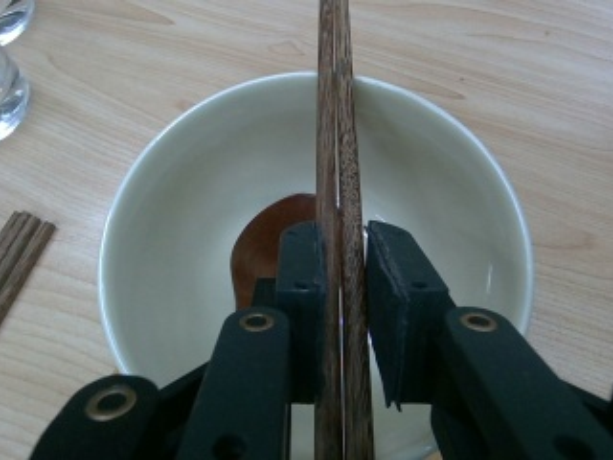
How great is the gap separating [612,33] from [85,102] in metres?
0.300

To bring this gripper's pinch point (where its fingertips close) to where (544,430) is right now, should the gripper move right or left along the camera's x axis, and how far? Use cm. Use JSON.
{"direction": "right", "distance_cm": 1.9}

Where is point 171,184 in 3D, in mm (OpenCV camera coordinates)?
(-46, -15, 141)

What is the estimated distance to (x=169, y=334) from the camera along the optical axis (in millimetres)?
130

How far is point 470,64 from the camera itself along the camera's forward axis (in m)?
0.230

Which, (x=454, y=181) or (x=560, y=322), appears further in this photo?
(x=560, y=322)

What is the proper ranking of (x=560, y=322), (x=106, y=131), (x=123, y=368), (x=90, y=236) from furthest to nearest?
(x=106, y=131) > (x=90, y=236) > (x=560, y=322) > (x=123, y=368)

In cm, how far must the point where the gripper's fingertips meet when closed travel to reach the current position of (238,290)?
3.1

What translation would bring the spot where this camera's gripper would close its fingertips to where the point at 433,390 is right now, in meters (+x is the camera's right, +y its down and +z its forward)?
(0.015, 0.023, -0.036)

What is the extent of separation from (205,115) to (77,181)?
0.356 feet

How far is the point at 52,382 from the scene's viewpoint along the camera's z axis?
17.0cm

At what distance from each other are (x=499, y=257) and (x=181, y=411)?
9.7 centimetres

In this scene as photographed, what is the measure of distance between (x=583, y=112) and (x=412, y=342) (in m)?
0.204

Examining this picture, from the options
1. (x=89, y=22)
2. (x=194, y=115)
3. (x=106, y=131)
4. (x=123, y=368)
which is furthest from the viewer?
(x=89, y=22)

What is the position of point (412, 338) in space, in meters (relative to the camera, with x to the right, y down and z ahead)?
(0.019, 0.020, 0.075)

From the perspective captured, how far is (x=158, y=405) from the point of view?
0.188ft

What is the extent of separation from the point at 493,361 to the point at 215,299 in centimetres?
12.2

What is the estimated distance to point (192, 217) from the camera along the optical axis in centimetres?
15.2

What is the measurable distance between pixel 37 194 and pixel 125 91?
0.073 metres

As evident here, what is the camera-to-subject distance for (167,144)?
13.4cm

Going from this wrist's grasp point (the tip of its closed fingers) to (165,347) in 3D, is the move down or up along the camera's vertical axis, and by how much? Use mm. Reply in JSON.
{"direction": "down", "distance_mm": 29}

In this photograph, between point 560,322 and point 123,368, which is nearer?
point 123,368

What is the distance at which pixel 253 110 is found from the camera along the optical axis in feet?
0.477

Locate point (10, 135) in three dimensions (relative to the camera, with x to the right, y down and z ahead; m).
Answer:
(-0.159, -0.051, 0.222)

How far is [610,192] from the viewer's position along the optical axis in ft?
0.642

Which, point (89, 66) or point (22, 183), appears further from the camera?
point (89, 66)

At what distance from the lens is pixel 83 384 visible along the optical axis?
0.170m
